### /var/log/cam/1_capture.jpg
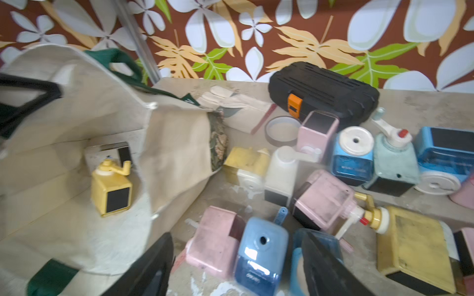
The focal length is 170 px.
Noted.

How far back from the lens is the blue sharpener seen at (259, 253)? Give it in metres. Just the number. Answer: 0.20
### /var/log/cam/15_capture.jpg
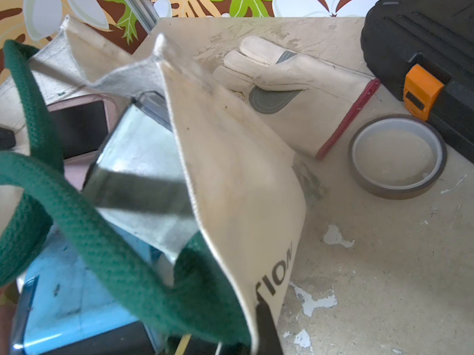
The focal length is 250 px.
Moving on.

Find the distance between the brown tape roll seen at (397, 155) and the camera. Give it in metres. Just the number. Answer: 0.27
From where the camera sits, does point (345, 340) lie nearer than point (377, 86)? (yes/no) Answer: yes
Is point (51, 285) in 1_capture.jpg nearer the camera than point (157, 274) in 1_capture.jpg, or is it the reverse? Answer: point (157, 274) in 1_capture.jpg
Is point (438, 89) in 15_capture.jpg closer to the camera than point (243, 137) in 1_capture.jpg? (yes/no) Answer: yes
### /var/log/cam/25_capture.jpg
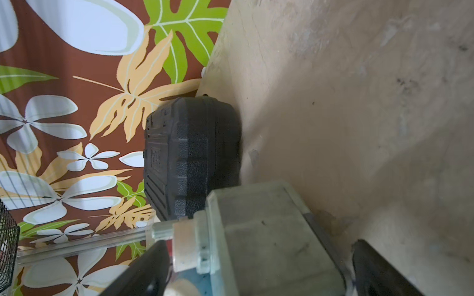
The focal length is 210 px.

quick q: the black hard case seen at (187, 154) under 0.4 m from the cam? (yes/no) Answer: yes
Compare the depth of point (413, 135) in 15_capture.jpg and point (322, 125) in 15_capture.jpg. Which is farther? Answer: point (322, 125) in 15_capture.jpg
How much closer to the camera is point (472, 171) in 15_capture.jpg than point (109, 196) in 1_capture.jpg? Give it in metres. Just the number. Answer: 0.06
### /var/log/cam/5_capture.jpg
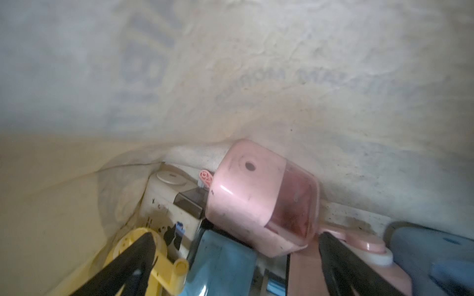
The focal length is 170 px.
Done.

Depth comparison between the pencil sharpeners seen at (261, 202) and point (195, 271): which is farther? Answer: point (195, 271)
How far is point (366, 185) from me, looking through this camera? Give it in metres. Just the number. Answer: 0.11
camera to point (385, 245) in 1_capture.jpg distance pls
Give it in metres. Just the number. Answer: 0.22
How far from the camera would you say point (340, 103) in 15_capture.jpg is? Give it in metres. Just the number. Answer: 0.32
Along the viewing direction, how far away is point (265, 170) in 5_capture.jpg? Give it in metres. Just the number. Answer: 0.12
